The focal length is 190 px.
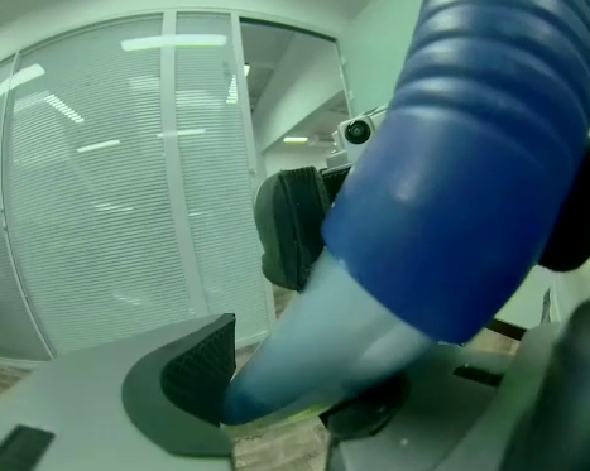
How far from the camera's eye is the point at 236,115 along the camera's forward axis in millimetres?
1062

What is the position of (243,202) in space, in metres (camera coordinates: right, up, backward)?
(-0.334, 0.214, -1.187)

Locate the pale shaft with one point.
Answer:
(313, 340)

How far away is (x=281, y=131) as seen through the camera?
12.399ft

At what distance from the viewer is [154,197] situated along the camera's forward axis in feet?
3.02

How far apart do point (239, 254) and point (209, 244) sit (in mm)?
215

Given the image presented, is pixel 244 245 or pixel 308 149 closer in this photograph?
pixel 244 245

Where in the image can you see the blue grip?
(459, 126)

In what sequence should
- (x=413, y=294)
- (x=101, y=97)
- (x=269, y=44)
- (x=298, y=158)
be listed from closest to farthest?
1. (x=413, y=294)
2. (x=101, y=97)
3. (x=269, y=44)
4. (x=298, y=158)

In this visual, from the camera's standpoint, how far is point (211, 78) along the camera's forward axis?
3.050ft

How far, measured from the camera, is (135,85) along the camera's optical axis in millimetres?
708

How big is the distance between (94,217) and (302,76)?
3.46 m

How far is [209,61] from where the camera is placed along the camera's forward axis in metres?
0.89

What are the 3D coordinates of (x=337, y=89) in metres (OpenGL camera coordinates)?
(0.635, 1.900, -2.114)

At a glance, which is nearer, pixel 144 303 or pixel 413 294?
pixel 413 294

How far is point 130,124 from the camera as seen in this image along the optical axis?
0.76 m

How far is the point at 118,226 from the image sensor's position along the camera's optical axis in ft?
2.73

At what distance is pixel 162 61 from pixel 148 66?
98 mm

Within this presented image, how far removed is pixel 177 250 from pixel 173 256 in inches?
1.91
